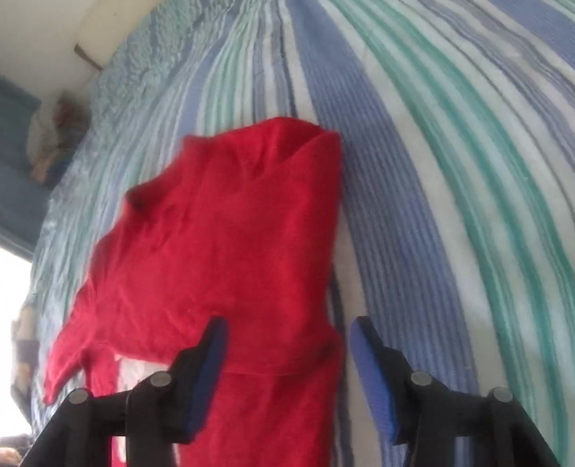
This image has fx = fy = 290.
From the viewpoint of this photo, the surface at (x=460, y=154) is 0.142 m away.
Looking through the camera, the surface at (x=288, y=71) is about 0.267 m away.
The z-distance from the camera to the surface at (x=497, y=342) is 0.101 m.
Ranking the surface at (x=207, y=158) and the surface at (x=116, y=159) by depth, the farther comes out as the surface at (x=116, y=159).
